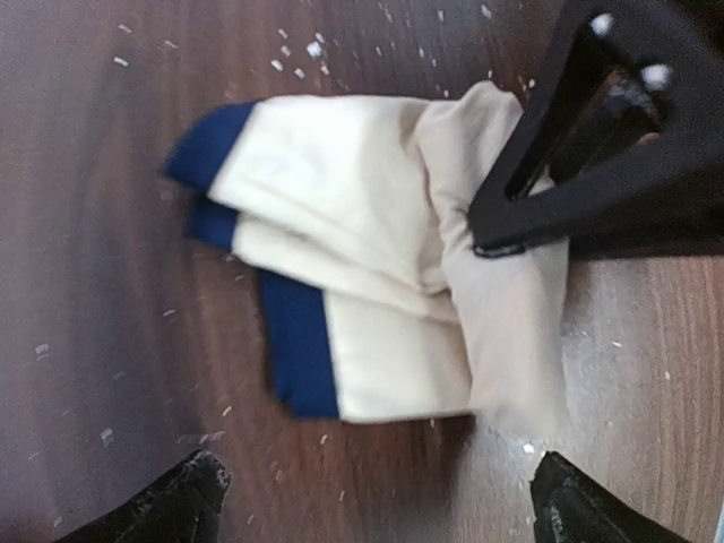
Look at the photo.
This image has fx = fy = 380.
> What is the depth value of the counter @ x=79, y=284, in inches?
4.8 inches
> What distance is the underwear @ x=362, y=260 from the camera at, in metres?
0.109 metres
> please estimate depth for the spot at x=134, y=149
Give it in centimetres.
12.4 centimetres
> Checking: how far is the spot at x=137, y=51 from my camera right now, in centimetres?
12.6 centimetres
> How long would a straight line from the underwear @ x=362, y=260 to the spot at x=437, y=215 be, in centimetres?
2.6 centimetres
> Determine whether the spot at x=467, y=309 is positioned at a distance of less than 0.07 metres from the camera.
No
